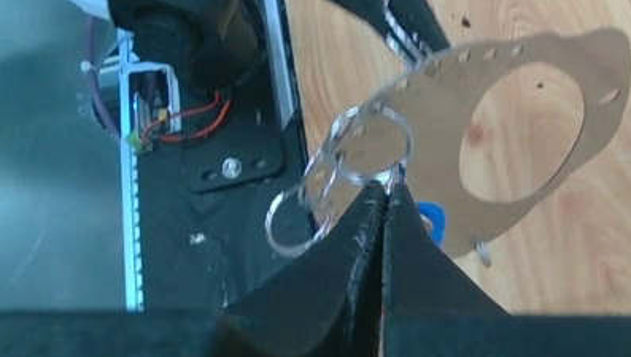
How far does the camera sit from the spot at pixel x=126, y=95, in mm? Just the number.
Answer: 533
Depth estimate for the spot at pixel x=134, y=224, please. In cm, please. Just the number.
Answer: 49.4
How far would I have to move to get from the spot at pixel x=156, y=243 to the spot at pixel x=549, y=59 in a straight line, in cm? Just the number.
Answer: 34.9
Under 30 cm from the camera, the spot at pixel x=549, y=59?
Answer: Yes
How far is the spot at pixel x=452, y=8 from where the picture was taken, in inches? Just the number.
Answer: 19.4
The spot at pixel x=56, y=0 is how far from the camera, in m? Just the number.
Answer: 0.580
